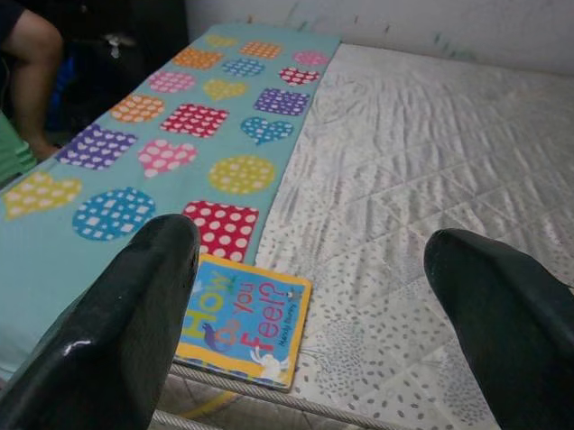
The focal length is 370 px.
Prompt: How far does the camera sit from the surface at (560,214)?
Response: 28.4in

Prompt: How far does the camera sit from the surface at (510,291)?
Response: 2.7in

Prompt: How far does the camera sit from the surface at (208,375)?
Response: 17.5in

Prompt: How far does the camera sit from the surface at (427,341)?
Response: 19.6in

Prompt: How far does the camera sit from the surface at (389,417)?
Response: 16.7in

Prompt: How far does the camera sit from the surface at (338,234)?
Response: 25.2in

